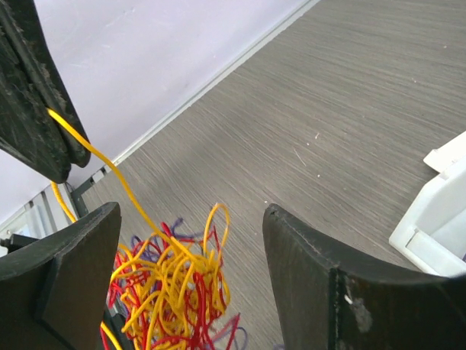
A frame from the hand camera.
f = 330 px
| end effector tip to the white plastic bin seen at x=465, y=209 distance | 31.5 centimetres. |
